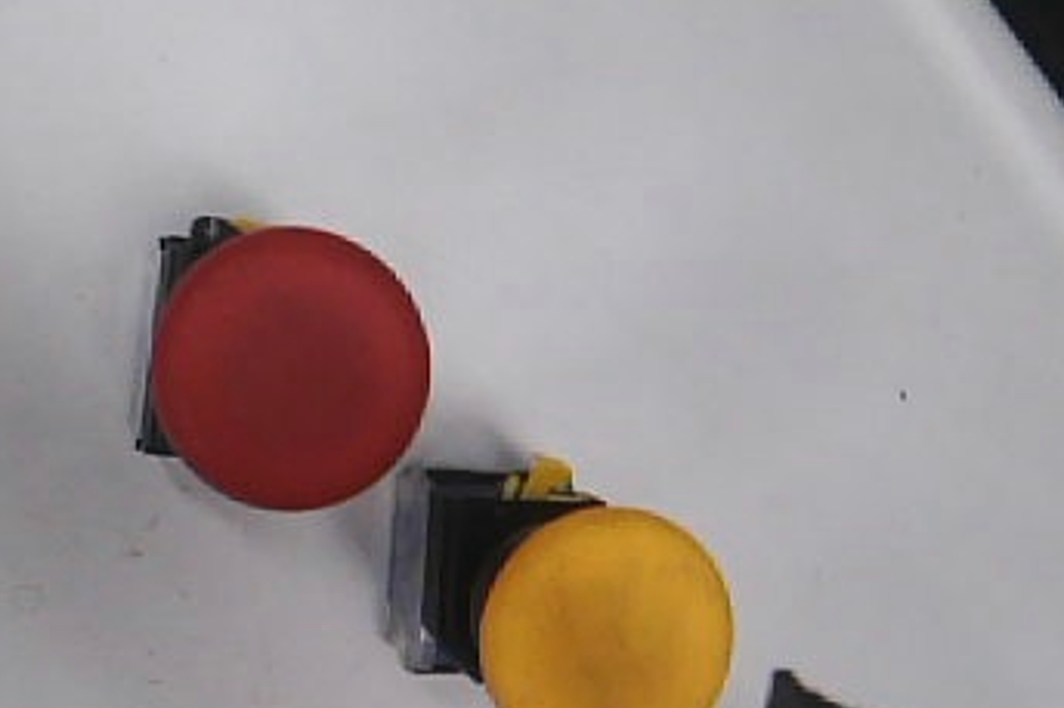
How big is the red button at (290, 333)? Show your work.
Actual span: about 3.8 cm
Opposite edges: (290, 227), (290, 508)
Span in the image = 508 - 227 = 281 px
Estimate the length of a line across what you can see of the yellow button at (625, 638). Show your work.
Actual span: about 3.8 cm
Opposite edges: (480, 638), (731, 638)
Span in the image = 731 - 480 = 251 px
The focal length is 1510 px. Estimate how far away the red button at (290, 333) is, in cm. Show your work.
Distance from the camera = focal length * actual span / span in the image = 1510 * 3.8 / 281 = 20.4 cm
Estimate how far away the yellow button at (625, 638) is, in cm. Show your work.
Distance from the camera = focal length * actual span / span in the image = 1510 * 3.8 / 251 = 22.9 cm
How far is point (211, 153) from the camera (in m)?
0.271
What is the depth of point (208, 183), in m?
0.272
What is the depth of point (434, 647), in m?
0.264
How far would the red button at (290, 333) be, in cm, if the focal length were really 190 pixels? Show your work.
Distance from the camera = focal length * actual span / span in the image = 190 * 3.8 / 281 = 2.6 cm
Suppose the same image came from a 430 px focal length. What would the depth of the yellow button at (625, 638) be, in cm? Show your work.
Distance from the camera = focal length * actual span / span in the image = 430 * 3.8 / 251 = 6.5 cm
